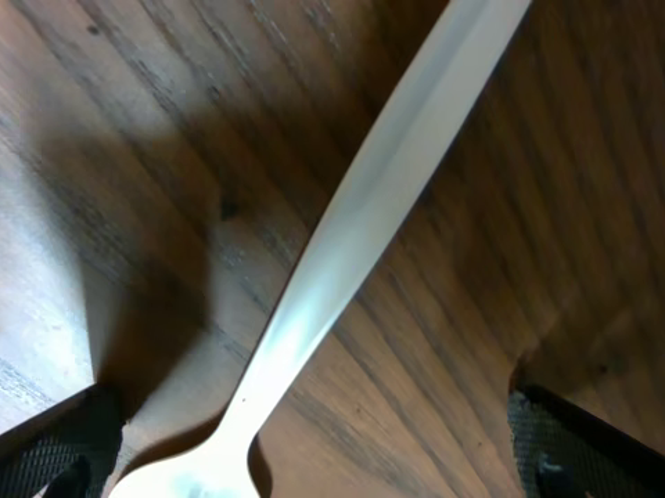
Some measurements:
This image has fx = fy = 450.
Tell me how the hand must move, in its own frame, to be at the white spoon at (438, 89).
Right 2.0 cm, then up 6.4 cm, then forward 0.0 cm.
